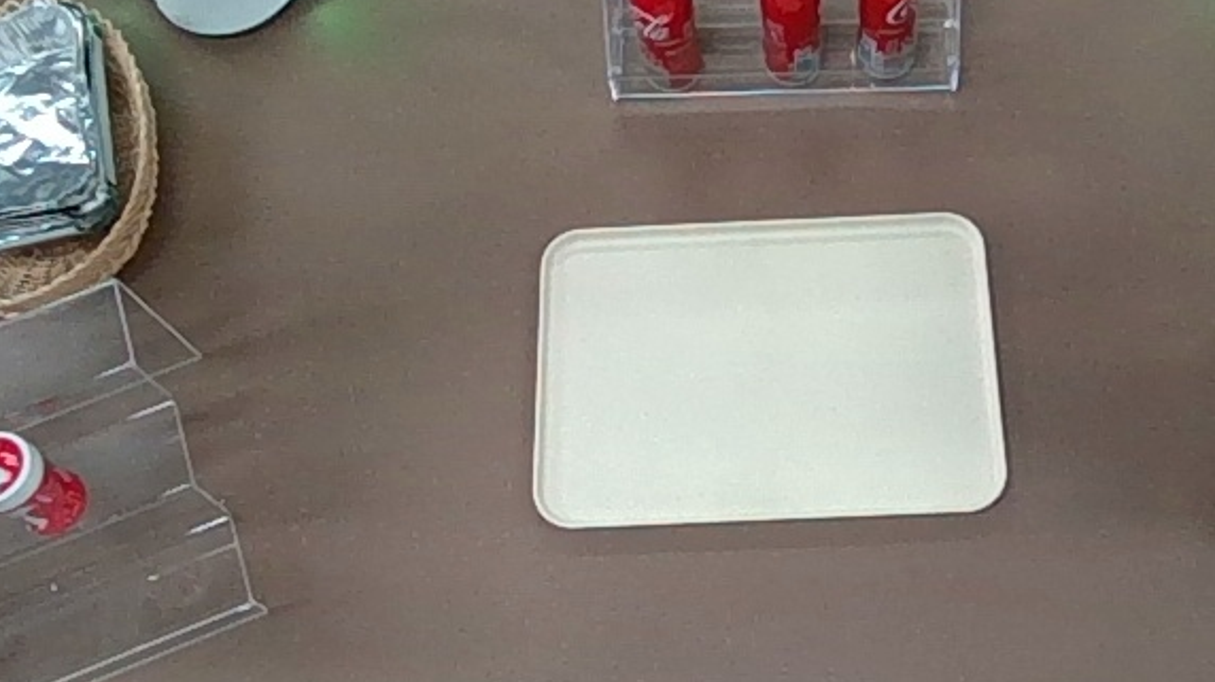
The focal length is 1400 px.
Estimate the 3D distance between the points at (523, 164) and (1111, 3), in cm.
54.9
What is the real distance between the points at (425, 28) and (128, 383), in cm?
41.2
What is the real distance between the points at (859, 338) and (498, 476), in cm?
31.4
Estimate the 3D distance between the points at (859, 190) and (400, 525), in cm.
47.4
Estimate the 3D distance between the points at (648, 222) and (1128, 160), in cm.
41.7
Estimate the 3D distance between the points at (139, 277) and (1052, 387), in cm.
78.7
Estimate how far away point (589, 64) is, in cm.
127.0
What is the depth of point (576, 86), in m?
1.263
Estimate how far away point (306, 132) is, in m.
1.261
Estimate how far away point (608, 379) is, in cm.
114.8
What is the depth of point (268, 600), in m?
1.094
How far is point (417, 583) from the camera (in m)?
1.093
